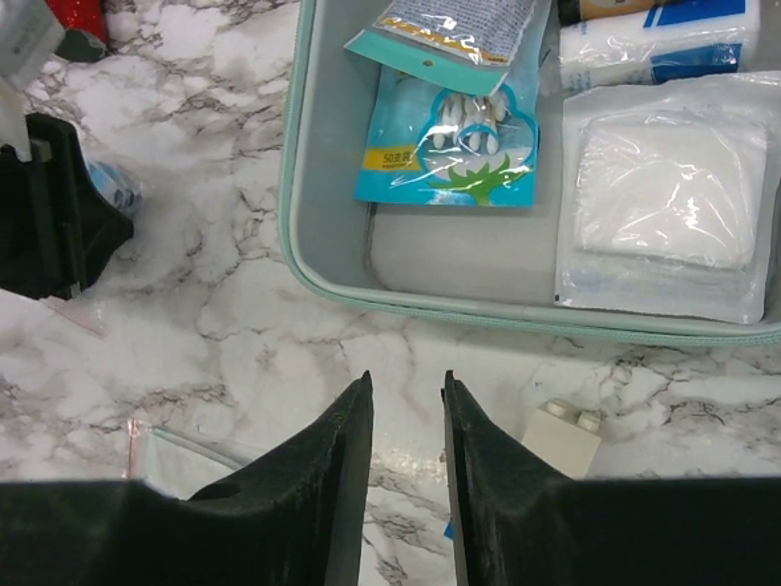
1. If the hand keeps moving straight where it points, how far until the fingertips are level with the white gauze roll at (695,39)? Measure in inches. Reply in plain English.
To be level with the white gauze roll at (695,39), the gripper must still advance 6.2 inches.
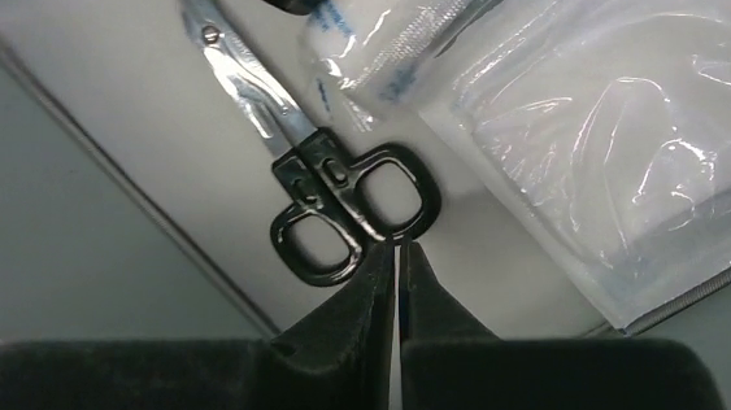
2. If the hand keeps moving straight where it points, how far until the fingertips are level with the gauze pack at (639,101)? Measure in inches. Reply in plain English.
To be level with the gauze pack at (639,101), the gripper must still advance 1.2 inches.
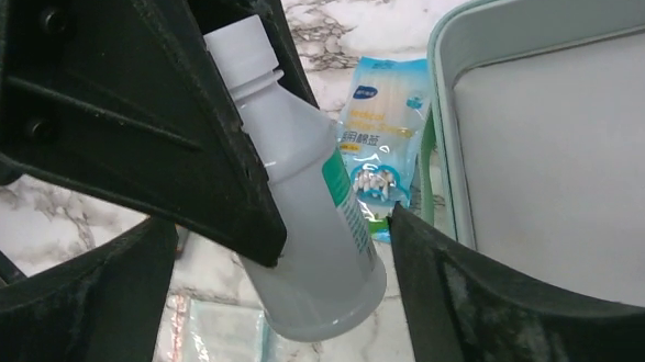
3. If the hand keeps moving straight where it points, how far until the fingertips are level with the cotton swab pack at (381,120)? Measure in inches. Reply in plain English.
To be level with the cotton swab pack at (381,120), the gripper must still advance 7.7 inches.
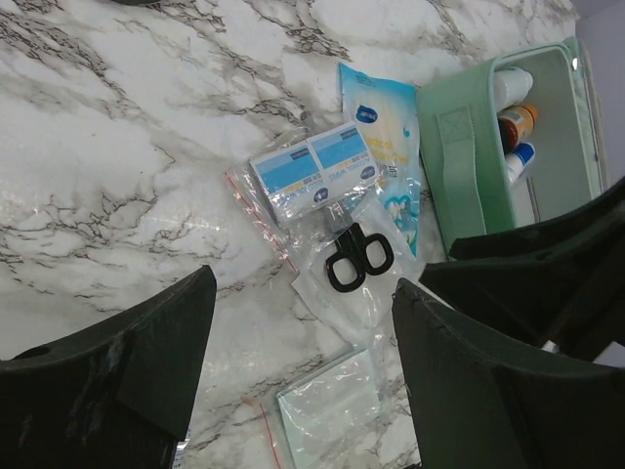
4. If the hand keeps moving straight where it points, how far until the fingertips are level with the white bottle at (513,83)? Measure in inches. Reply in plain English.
To be level with the white bottle at (513,83), the gripper must still advance 12.7 inches.
